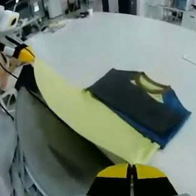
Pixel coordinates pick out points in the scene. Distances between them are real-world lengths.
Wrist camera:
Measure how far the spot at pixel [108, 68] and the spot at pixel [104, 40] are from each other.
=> 33.1 centimeters
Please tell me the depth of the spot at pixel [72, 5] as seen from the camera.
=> 523.8 centimeters
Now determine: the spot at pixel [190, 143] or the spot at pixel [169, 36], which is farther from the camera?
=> The spot at pixel [169, 36]
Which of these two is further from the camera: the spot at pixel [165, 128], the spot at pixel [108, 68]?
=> The spot at pixel [108, 68]
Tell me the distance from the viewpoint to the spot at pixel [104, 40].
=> 78.6 centimeters
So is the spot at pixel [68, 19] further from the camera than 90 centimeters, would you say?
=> Yes
